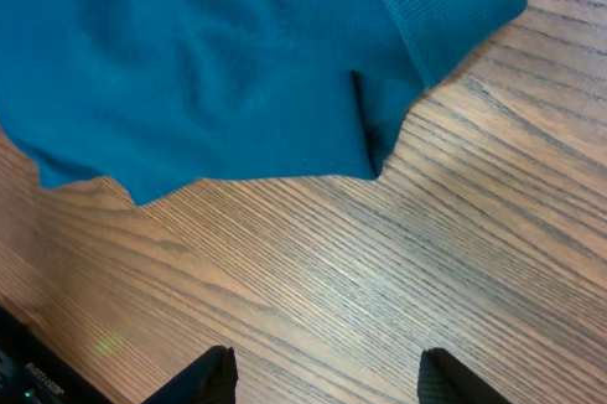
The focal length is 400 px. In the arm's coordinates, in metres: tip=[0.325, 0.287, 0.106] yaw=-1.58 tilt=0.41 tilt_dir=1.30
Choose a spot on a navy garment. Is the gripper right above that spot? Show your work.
Navy garment: pixel (160, 94)
Where the gripper would land: (419, 225)
Error right in the image ≈ -0.144 m
Error up in the image ≈ 0.059 m
Image right, in the arm's axes = (cos(yaw), sin(yaw)) = (cos(-1.58), sin(-1.58)) = (-0.009, -1.000)
Image up, in the arm's axes = (-sin(yaw), cos(yaw)) = (1.000, -0.009)
Move = error right × image right + error up × image up = -0.144 × (-0.009, -1.000) + 0.059 × (1.000, -0.009) = (0.060, 0.143) m
Target = tip + move = (0.325, 0.287) + (0.060, 0.143) = (0.385, 0.430) m
Distance to move = √(0.060² + 0.143²) = 0.155 m
Lined up (within 0.02 m)? 0.155 ≥ 0.02, so no
